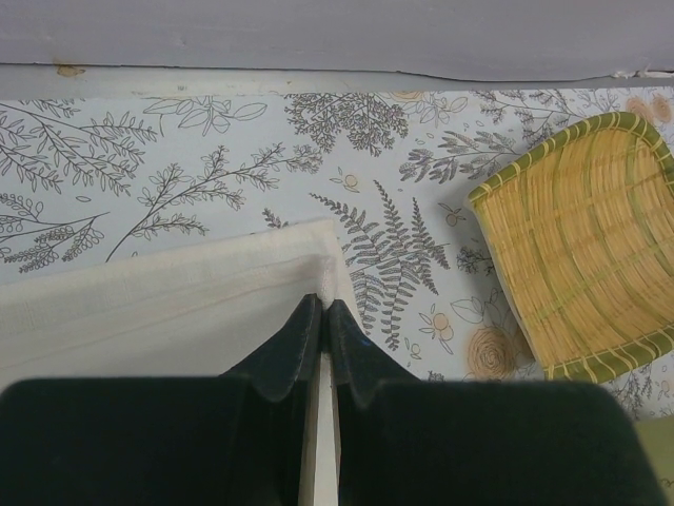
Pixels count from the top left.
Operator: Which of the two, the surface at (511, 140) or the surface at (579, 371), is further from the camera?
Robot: the surface at (511, 140)
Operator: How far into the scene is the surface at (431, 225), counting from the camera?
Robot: 25.9 cm
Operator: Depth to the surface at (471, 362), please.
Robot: 25.2 cm
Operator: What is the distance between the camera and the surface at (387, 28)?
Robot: 24.3 cm
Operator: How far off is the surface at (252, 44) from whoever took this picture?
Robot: 23.0 cm
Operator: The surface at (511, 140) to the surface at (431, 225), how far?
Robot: 10.5 cm
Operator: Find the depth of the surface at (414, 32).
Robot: 25.2 cm
